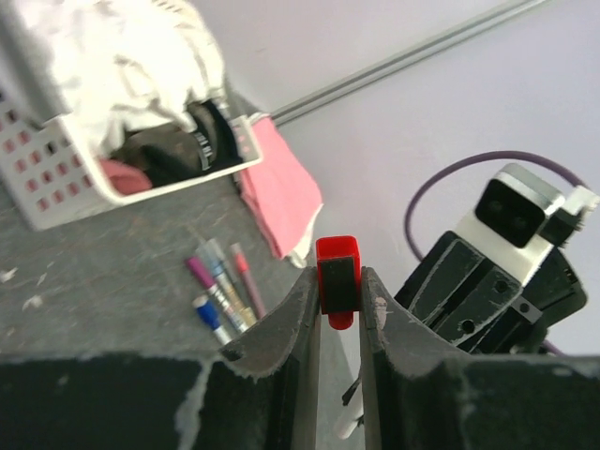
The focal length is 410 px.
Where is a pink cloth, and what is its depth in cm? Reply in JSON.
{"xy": [130, 182], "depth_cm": 29.0}
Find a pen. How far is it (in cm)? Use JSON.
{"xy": [241, 262], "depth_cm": 54.2}
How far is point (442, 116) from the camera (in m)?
0.839
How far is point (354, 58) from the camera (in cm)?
82.8
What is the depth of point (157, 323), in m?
0.375
